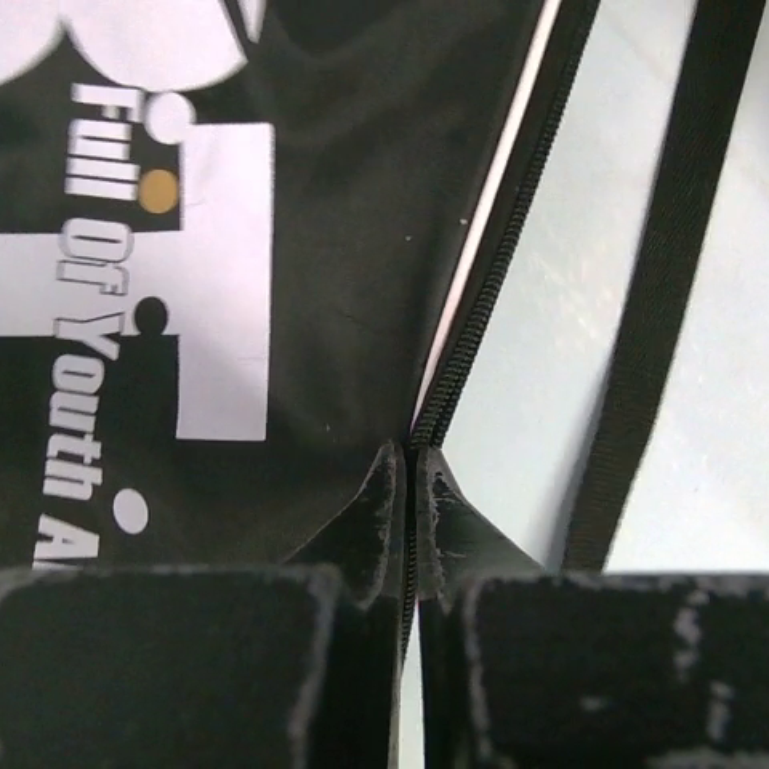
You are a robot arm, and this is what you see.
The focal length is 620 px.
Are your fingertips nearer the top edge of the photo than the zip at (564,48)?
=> no
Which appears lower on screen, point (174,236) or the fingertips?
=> the fingertips
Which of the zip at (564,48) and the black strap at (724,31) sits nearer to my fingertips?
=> zip
